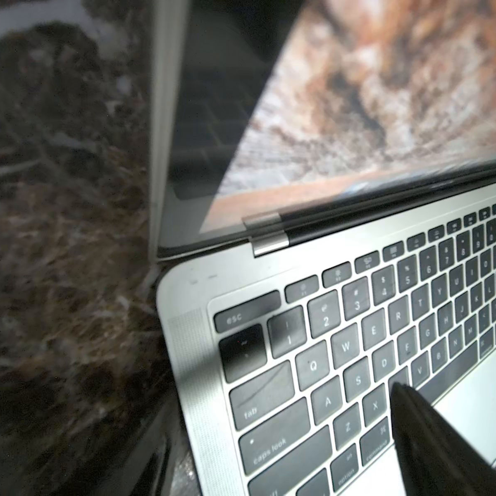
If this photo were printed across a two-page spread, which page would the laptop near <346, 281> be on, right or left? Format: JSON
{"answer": "right"}
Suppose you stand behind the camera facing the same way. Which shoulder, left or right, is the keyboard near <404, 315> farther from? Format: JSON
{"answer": "left"}
